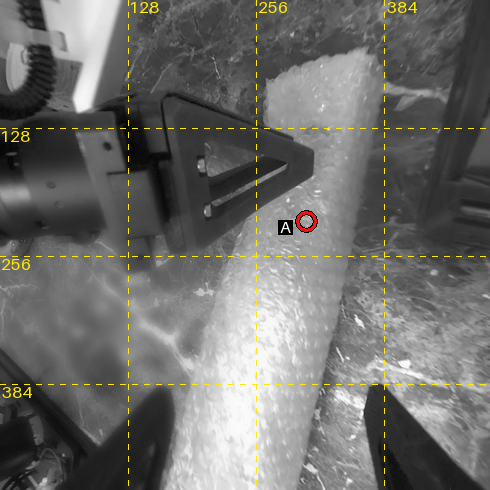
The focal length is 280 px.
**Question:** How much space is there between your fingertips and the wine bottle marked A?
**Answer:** approximately 0.094 metres

